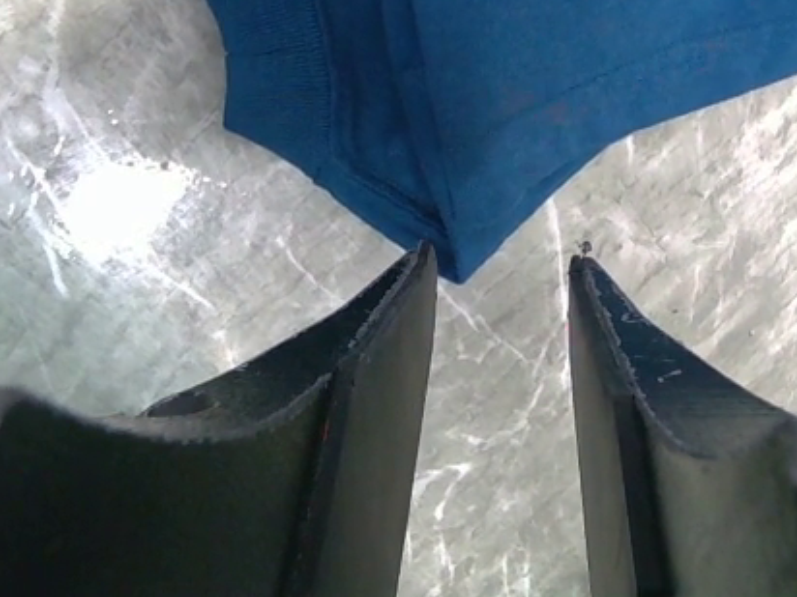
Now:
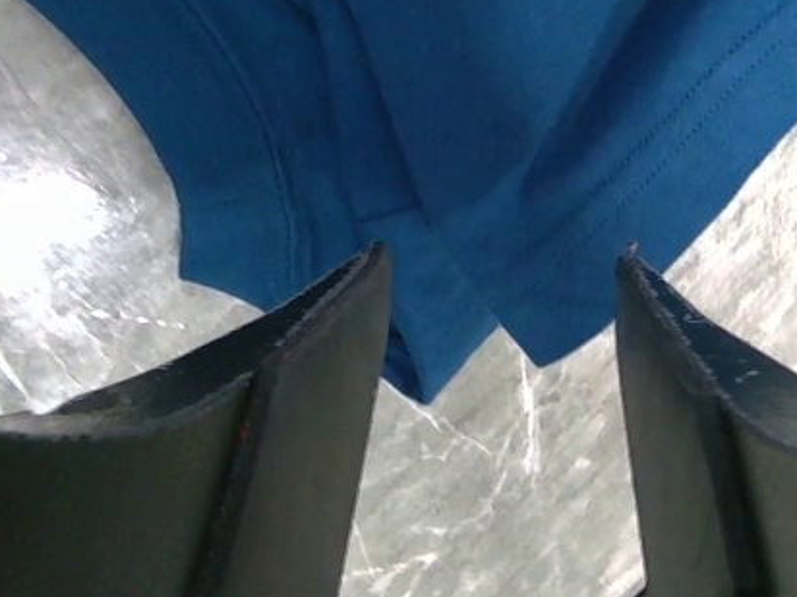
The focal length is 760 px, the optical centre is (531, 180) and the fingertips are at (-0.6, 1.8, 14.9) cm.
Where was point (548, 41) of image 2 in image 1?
out of view
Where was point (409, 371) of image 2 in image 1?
[446, 253]
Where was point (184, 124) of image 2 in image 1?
out of view
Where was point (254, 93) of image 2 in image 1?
out of view
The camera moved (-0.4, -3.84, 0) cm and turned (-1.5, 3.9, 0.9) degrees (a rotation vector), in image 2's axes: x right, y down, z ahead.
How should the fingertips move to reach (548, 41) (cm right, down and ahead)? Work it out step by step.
Same point in image 1: out of view, so can't triangulate
Depth ≈ 17.7 cm
Right of the camera = (x - centre x) * depth / focal length = (548 - 531) * 17.7 / 760 = 0.4 cm
Down from the camera = (y - centre y) * depth / focal length = (41 - 180) * 17.7 / 760 = -3.2 cm
From the fingertips = (right, down, depth) - fingertips = (0.4, -3.2, 17.7) - (-0.6, 1.8, 14.9) = (1.0, -5.0, 2.8) cm
If I closed now, would that point be between the fingertips? no
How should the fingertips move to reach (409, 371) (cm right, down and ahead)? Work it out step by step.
Same point in image 1: (446, 253)
Lens distortion: small
Without the rotation = (446, 253) rotated by (1.5, -3.9, -0.9) degrees = (394, 235)
Shift in y = 235 - 371 = -136 px
Pixels from centre = 235 - 180 = 55 px
Depth = (focal length * move down - pixels from centre * move ahead) / shift = (760 * (-3.84) - 55 * 0) / (-136) = (-2918.4 - 0) / (-136) = -2918.4 / (-136) = 21.5 cm
Right of the camera = (x - centre x) * depth / focal length = (409 - 531) * 21.5 / 760 = -3.5 cm
Down from the camera = (y - centre y) * depth / focal length = (371 - 180) * 21.5 / 760 = 5.4 cm
From the fingertips = (right, down, depth) - fingertips = (-3.5, 5.4, 21.5) - (-0.6, 1.8, 14.9) = (-2.9, 3.6, 6.6) cm
If I closed now, would that point be between the fingertips? no
